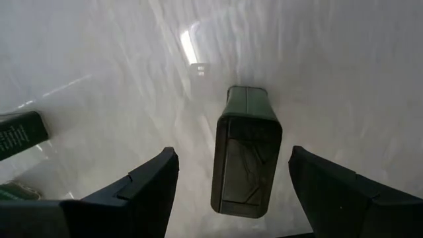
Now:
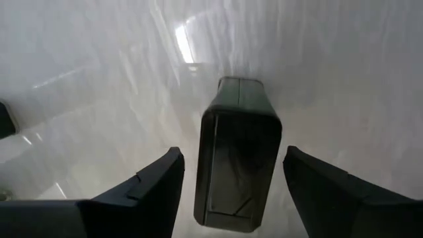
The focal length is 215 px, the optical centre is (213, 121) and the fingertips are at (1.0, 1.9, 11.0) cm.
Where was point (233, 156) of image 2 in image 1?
[243, 154]
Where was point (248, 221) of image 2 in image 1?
[257, 208]
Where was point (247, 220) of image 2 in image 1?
[256, 207]
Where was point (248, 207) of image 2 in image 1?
[256, 196]
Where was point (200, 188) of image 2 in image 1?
[216, 180]
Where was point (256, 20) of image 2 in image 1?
[258, 30]
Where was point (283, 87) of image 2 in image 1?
[284, 90]
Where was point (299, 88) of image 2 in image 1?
[300, 92]
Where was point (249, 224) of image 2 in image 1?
[257, 210]
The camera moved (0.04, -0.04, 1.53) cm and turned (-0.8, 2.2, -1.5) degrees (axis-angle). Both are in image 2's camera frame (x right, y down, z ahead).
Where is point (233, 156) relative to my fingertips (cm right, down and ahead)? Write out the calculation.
Match in image 1: (243, 154)
Lens distortion: small
Without the rotation = (243, 154) rotated by (0.8, -2.2, 1.5) degrees = (234, 151)
Disparity in y = 151 - 156 = -5 px, too small to triangulate
Estimated depth ~ 8.3 cm
Right of the camera = (x - centre x) * depth / focal length = (233 - 213) * 8.3 / 215 = 0.8 cm
Down from the camera = (y - centre y) * depth / focal length = (156 - 121) * 8.3 / 215 = 1.4 cm
Offset = (right, down, depth) - fingertips = (0.8, 1.4, 8.3) - (1.0, 1.9, 11.0) = (-0.2, -0.5, -2.7) cm
Between the fingers? maybe
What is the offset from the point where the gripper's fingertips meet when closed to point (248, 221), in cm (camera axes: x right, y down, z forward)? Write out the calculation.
Match in image 1: (257, 208)
Lens distortion: small
Without the rotation = (257, 208) rotated by (0.8, -2.2, 1.5) degrees = (246, 205)
Disparity in y = 205 - 221 = -16 px
Pixels from centre = 205 - 121 = 84 px
Depth = (focal length * move down - pixels from centre * move ahead) / disparity = (215 * (-0.04) - 84 * 1.53) / (-16) = (-8.6 - 128.52) / (-16) = -137.12 / (-16) = 8.6 cm
Right of the camera = (x - centre x) * depth / focal length = (248 - 213) * 8.6 / 215 = 1.4 cm
Down from the camera = (y - centre y) * depth / focal length = (221 - 121) * 8.6 / 215 = 4.0 cm
Offset = (right, down, depth) - fingertips = (1.4, 4.0, 8.6) - (1.0, 1.9, 11.0) = (0.4, 2.1, -2.4) cm
Between the fingers? maybe
